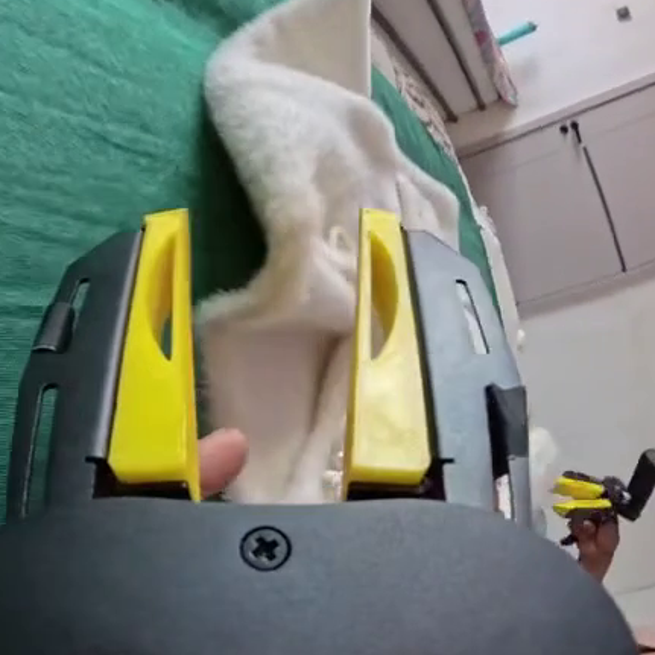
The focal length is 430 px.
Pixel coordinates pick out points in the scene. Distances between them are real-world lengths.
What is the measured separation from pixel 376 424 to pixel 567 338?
3.204m

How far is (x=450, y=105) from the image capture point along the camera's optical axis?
104.63 inches

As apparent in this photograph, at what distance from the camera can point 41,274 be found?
161 mm

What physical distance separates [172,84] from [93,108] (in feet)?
0.263

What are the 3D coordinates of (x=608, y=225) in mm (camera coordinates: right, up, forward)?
(1957, 586, 2571)

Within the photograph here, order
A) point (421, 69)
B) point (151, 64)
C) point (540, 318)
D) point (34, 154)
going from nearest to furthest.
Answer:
point (34, 154) → point (151, 64) → point (421, 69) → point (540, 318)

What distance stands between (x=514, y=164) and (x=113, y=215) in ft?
10.385

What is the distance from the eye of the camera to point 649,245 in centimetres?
245.8

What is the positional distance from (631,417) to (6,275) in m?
3.439

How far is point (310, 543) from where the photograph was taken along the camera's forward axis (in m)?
0.056

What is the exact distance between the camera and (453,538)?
5.8cm

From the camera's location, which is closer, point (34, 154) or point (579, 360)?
point (34, 154)

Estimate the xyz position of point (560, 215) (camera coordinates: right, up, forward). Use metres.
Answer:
(1.648, 0.701, 2.711)

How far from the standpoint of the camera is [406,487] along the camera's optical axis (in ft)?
0.241

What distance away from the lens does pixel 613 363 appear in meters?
2.674

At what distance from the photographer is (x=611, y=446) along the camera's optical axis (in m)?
2.705

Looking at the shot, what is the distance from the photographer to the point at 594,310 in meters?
2.701

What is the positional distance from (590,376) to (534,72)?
2.191 m

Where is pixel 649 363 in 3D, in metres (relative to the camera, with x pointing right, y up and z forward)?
(2.215, -0.373, 2.553)

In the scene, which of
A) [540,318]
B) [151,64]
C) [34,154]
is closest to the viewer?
[34,154]

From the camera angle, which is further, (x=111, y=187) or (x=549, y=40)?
(x=549, y=40)

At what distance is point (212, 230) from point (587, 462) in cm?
335.3

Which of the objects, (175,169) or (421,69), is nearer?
(175,169)
